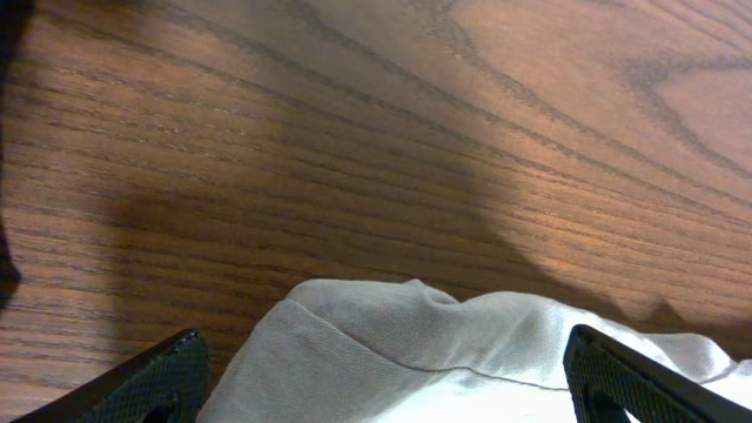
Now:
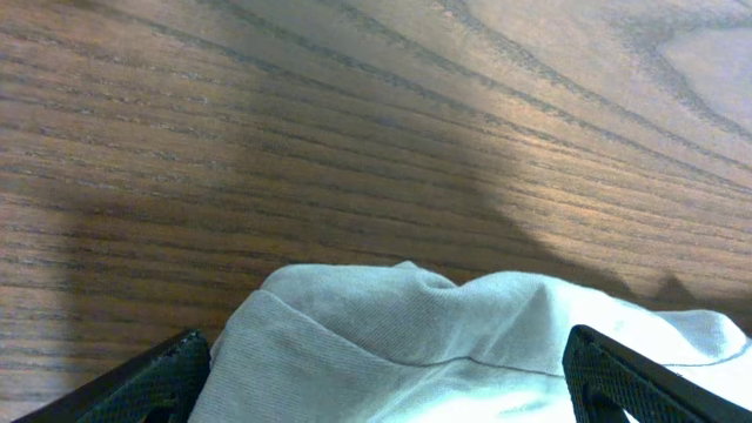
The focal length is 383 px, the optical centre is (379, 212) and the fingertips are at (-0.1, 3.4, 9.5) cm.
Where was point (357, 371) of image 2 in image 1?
[370, 372]
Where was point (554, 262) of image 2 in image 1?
[550, 284]
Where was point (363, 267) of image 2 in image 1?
[376, 282]
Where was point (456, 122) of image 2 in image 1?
[463, 154]
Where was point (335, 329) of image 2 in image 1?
[352, 335]
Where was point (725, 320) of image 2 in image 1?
[712, 344]
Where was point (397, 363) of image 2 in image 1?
[405, 367]
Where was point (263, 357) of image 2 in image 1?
[289, 356]
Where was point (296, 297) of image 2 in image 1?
[318, 306]
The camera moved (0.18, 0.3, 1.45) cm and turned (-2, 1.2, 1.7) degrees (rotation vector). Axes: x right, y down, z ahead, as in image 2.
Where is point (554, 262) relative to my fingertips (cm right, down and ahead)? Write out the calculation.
Match in image 1: (550, 284)
Lens distortion: small, but there's too little parallax to triangulate reliably
Estimated depth ≈ 14.5 cm
Right of the camera = (x - centre x) × depth / focal length = (554 - 379) × 14.5 / 383 = 6.6 cm
Down from the camera = (y - centre y) × depth / focal length = (262 - 212) × 14.5 / 383 = 1.9 cm
Offset = (right, down, depth) - fingertips = (6.6, 1.9, 14.5) - (-0.1, 3.4, 9.5) = (6.7, -1.5, 5.0) cm
Would closing now pinch that exact spot? no
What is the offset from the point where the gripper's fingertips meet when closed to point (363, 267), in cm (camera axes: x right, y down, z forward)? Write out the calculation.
Match in image 1: (376, 282)
Lens distortion: small
Without the rotation = (376, 282) rotated by (2, -1.2, -1.7) degrees = (370, 268)
Parallax in x = 370 - 363 = 7 px, too small to triangulate
Estimated depth ≈ 11.5 cm
Right of the camera = (x - centre x) × depth / focal length = (363 - 379) × 11.5 / 383 = -0.5 cm
Down from the camera = (y - centre y) × depth / focal length = (267 - 212) × 11.5 / 383 = 1.7 cm
Offset = (right, down, depth) - fingertips = (-0.5, 1.7, 11.5) - (-0.1, 3.4, 9.5) = (-0.4, -1.7, 2.0) cm
Would closing now pinch that exact spot? no
